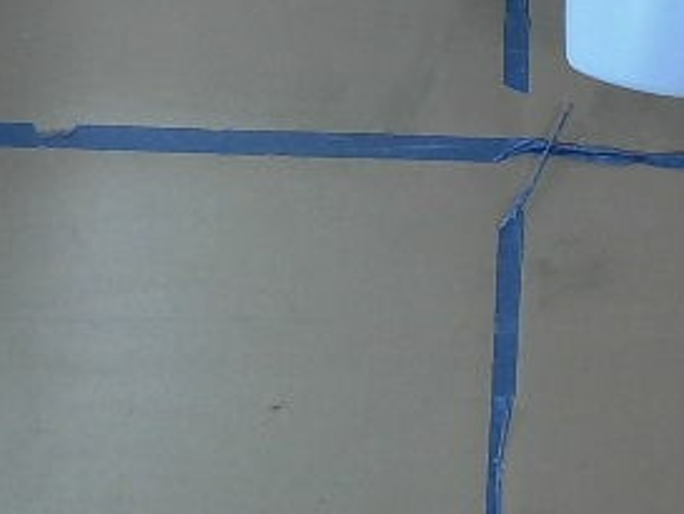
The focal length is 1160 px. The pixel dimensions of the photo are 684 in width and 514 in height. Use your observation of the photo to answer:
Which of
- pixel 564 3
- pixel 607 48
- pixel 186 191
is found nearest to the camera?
pixel 607 48

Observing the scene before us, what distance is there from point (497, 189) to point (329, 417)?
0.116m

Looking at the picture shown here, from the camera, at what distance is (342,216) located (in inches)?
18.52

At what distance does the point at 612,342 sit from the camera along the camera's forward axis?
0.466 meters

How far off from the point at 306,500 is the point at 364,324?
7.8 centimetres

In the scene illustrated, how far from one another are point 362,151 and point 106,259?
112 millimetres

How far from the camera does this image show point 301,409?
0.488m

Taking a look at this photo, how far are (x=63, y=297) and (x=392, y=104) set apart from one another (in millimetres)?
154

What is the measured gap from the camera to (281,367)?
485mm

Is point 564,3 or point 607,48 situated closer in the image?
point 607,48

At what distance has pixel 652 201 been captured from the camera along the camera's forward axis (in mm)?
454

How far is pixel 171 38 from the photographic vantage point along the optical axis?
1.527ft

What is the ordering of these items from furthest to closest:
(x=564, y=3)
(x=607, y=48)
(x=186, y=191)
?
(x=186, y=191), (x=564, y=3), (x=607, y=48)

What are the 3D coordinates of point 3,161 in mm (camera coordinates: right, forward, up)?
(-133, 483, 39)

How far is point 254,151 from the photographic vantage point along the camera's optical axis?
0.469 meters

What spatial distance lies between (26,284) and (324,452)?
13.8 centimetres

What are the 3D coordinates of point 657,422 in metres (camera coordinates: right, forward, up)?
(0.128, 0.470, -0.068)

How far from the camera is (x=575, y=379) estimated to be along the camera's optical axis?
471 millimetres

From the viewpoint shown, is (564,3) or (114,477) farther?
(114,477)

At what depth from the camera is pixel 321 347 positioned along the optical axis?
0.481m

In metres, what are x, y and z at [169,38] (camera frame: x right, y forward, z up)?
(-0.068, 0.466, 0.086)

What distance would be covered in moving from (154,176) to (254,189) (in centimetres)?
4.0

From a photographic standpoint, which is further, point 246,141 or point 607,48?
point 246,141
